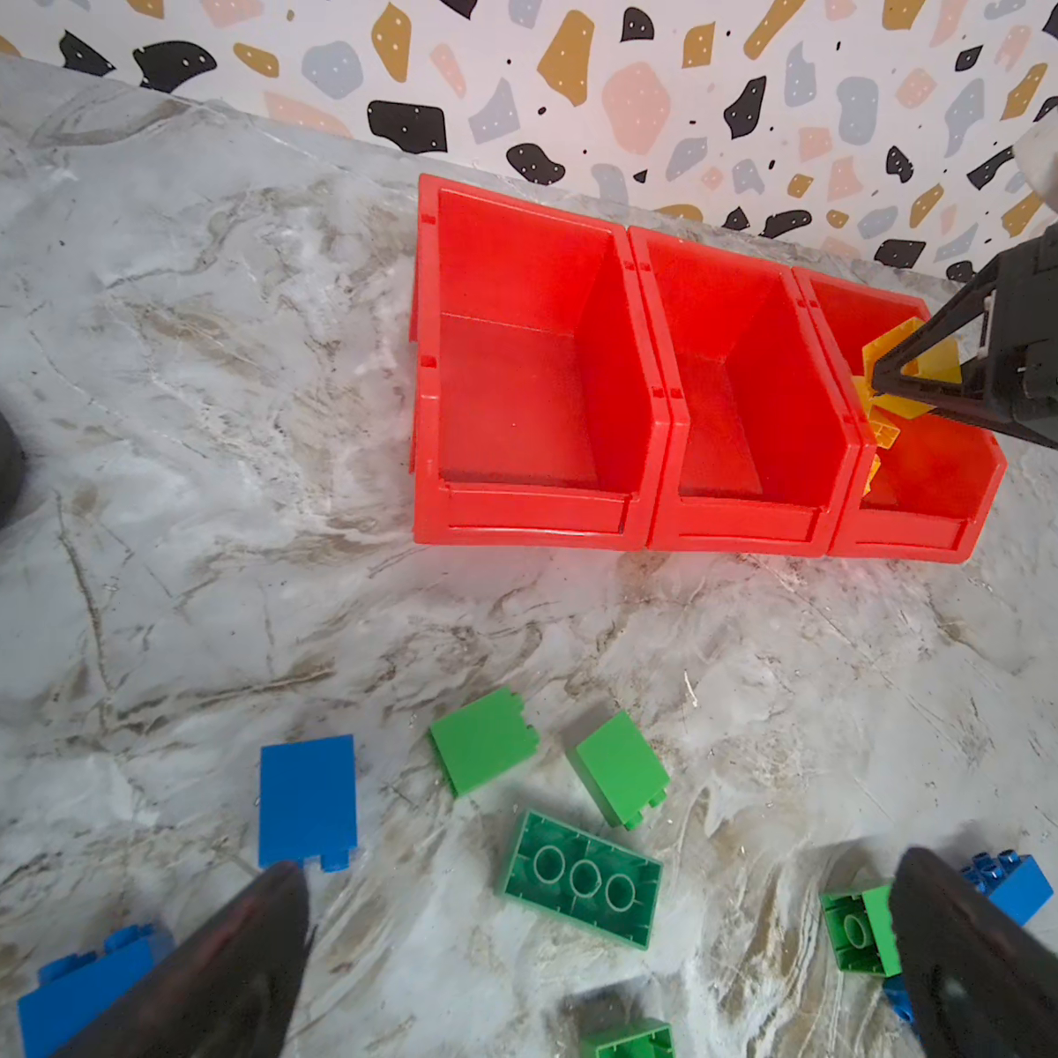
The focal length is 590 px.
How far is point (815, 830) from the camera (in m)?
0.311
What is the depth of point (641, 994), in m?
0.252
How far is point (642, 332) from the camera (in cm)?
31.6
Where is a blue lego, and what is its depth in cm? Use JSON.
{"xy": [305, 824], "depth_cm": 21.0}
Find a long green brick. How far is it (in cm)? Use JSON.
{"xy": [576, 875], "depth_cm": 25.1}
